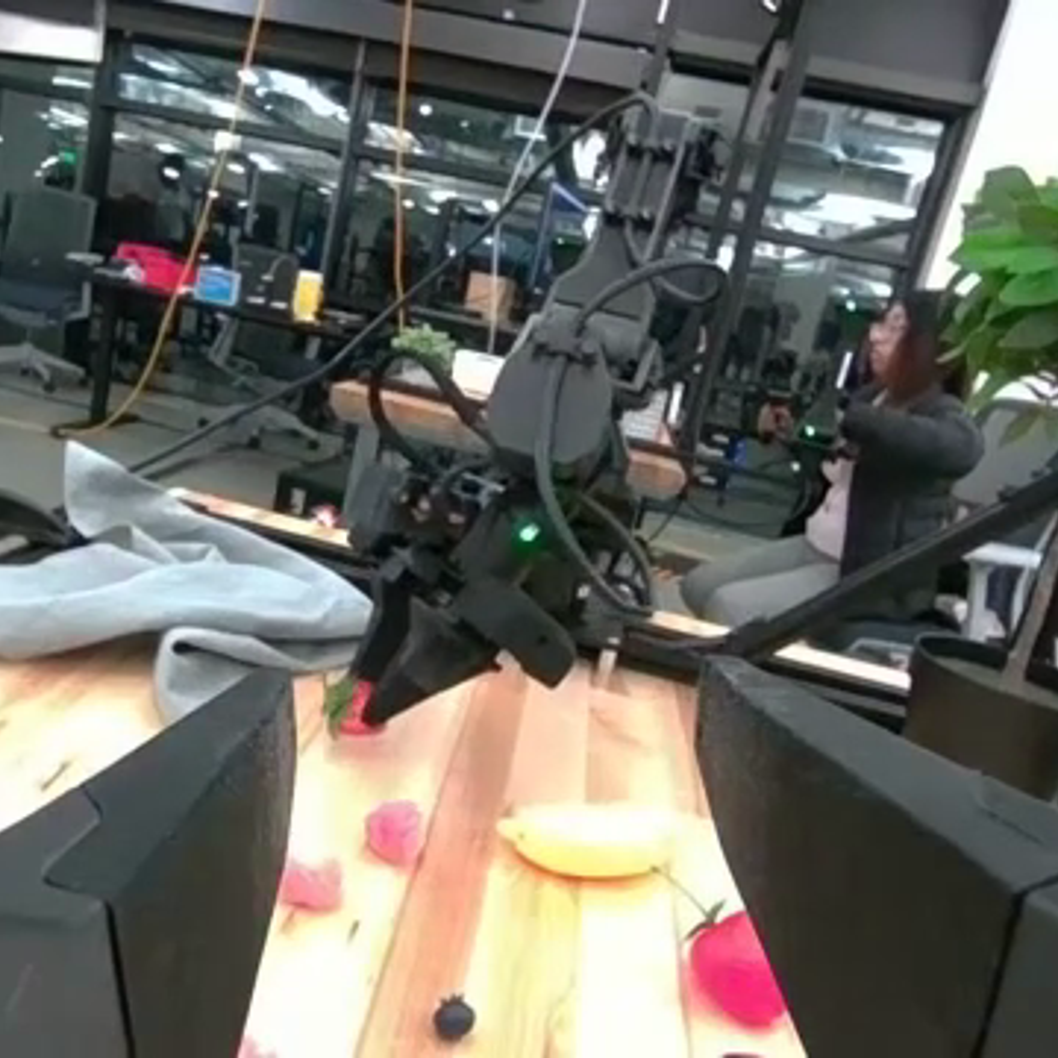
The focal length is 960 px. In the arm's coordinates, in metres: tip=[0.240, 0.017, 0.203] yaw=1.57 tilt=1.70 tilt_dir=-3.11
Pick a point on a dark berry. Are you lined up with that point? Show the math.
Dark berry: at (456, 1015)
Going straight down, the gripper lands: below the image
Gap right in the image ≈ 0.056 m
Gap up in the image ≈ 0.201 m
Image right, in the arm's axes = (cos(yaw), sin(yaw)) = (cos(1.57), sin(1.57)) = (0.001, 1.000)
Image up, in the arm's axes = (-sin(yaw), cos(yaw)) = (-1.000, 0.001)
Move = gap right · image right + gap up · image up = 0.056 · (0.001, 1.000) + 0.201 · (-1.000, 0.001) = (-0.201, 0.056) m
Target = tip + move = (0.240, 0.017) + (-0.201, 0.056) = (0.039, 0.073) m
Distance to move = √((-0.201)² + 0.056²) = 0.209 m
Lined up (within 0.02 m)? 0.209 ≥ 0.02, so no
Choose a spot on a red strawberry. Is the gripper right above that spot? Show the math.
Red strawberry: at (730, 968)
Going straight down, the gripper lands: below the image
Gap right in the image ≈ 0.173 m
Gap up in the image ≈ 0.245 m
Image right, in the arm's axes = (cos(yaw), sin(yaw)) = (cos(1.57), sin(1.57)) = (0.001, 1.000)
Image up, in the arm's axes = (-sin(yaw), cos(yaw)) = (-1.000, 0.001)
Move = gap right · image right + gap up · image up = 0.173 · (0.001, 1.000) + 0.245 · (-1.000, 0.001) = (-0.245, 0.173) m
Target = tip + move = (0.240, 0.017) + (-0.245, 0.173) = (-0.005, 0.190) m
Distance to move = √((-0.245)² + 0.173²) = 0.300 m
Lined up (within 0.02 m)? 0.300 ≥ 0.02, so no
